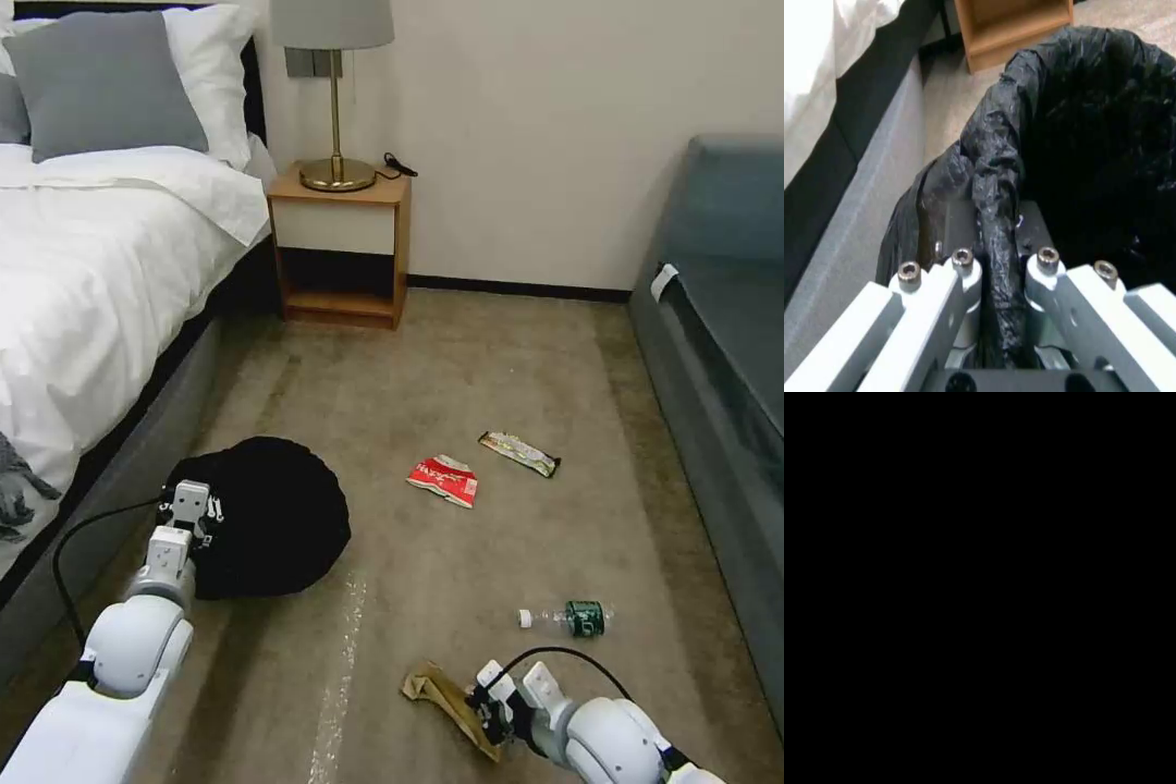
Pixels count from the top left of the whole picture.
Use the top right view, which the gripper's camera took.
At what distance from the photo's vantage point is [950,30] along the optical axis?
1.26 meters

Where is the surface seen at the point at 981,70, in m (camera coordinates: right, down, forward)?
(0.001, -0.375, 1.054)

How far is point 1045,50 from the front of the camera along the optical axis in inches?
5.99

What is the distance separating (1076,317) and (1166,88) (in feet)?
0.49

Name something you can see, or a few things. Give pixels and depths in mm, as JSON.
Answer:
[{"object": "wrinkly black bag", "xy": [1116, 136], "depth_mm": 186}]

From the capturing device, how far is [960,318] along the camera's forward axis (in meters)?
0.09

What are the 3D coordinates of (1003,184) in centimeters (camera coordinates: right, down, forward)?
(1.0, -0.4, 11.3)

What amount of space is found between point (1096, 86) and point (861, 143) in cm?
42.8

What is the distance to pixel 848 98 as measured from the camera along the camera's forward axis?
444 mm

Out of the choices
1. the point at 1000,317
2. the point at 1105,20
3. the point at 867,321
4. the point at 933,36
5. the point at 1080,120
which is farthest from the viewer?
the point at 933,36

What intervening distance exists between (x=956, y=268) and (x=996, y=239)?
18 millimetres

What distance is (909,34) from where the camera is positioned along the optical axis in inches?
28.96

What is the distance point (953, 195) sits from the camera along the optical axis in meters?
0.13

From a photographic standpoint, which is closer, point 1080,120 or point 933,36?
point 1080,120

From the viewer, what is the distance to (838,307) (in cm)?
35.7

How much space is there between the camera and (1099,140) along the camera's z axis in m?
0.18

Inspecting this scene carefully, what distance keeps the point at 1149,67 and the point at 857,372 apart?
19.3 centimetres

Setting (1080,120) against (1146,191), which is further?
(1146,191)
